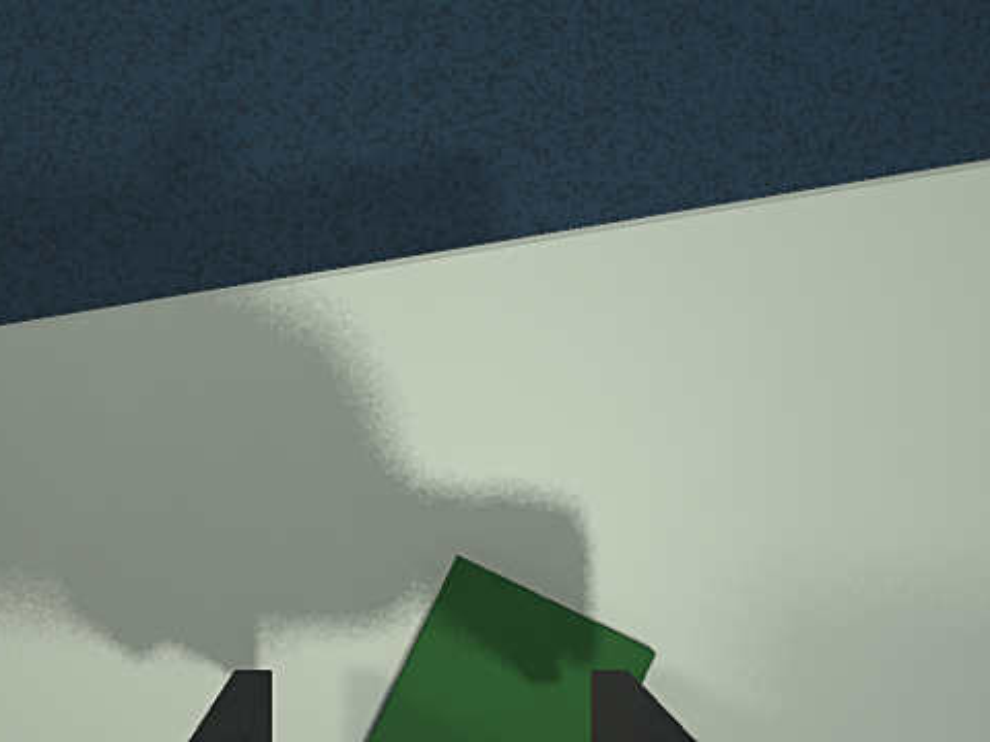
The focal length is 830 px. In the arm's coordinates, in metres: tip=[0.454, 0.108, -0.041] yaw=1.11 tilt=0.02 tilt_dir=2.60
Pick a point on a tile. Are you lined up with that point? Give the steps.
Tile: pixel (502, 666)
Going straight down, the gripper lands at: (422, 664)
Offset right in the image ~ 0.019 m
Offset up in the image ~ -0.001 m
Image right, in the arm's axes = (cos(yaw), sin(yaw)) = (cos(1.11), sin(1.11)) = (0.445, 0.896)
Image up, in the arm's axes = (-sin(yaw), cos(yaw)) = (-0.896, 0.445)
Move = offset right * image right + offset up * image up = 0.019 * (0.445, 0.896) + (-0.001) * (-0.896, 0.445) = (0.009, 0.017) m
Target = tip + move = (0.454, 0.108) + (0.009, 0.017) = (0.463, 0.125) m
Distance to move = sqrt(0.009**2 + 0.017**2) = 0.019 m
Lined up (within 0.02 m)? 0.019 < 0.02, so yes
